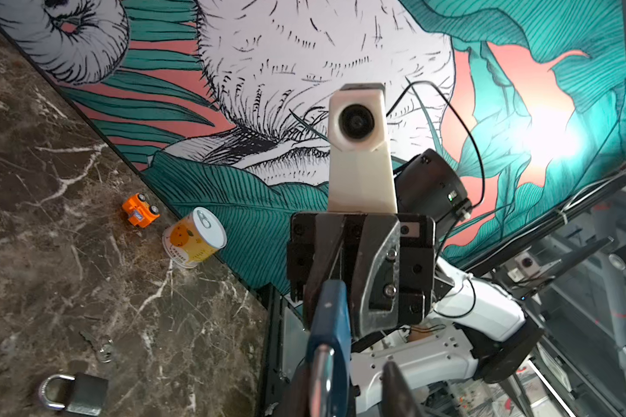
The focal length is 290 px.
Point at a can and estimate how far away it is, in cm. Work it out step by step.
Pixel: (196, 235)
Edges: (180, 220), (207, 257)
Size in pixels = √((207 − 180)² + (257 − 220)²) = 46 px
Physical size ≈ 6.9 cm
Distance = focal length × physical size ÷ size in pixels = 290 × 6.9 ÷ 46 = 43.5 cm
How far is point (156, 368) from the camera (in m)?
0.345
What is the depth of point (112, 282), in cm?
35.2
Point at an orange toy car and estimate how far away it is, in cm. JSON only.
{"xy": [141, 214], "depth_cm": 42.3}
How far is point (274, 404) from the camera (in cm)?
46.8
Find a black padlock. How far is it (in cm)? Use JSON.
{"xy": [87, 392], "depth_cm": 26.0}
